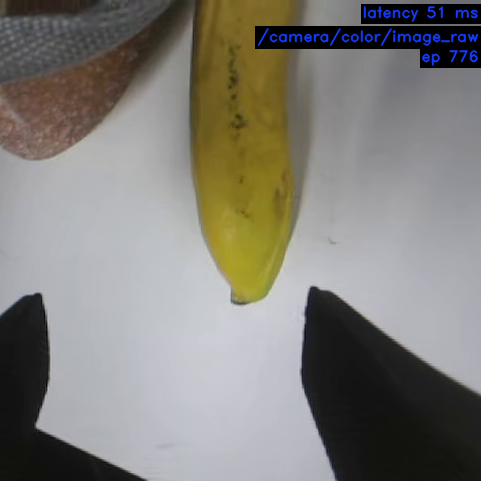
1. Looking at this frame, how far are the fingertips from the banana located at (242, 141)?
0.086 metres
